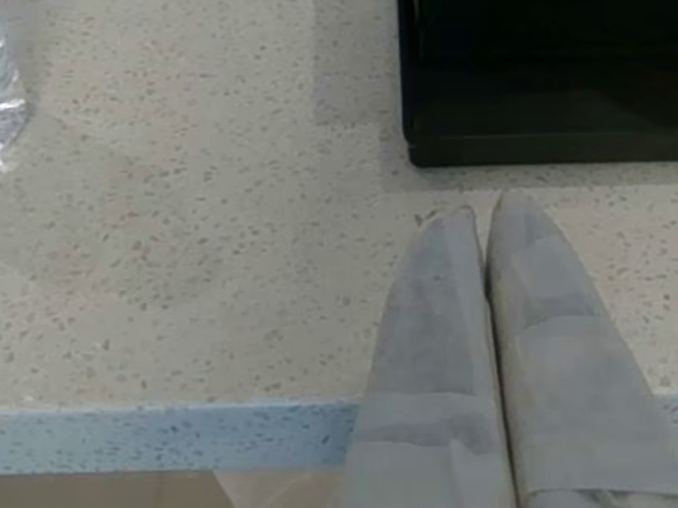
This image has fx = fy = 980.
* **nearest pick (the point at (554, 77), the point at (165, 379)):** The point at (165, 379)
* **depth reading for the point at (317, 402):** 12.1 inches
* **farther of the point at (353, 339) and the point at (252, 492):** The point at (252, 492)
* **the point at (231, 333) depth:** 12.9 inches
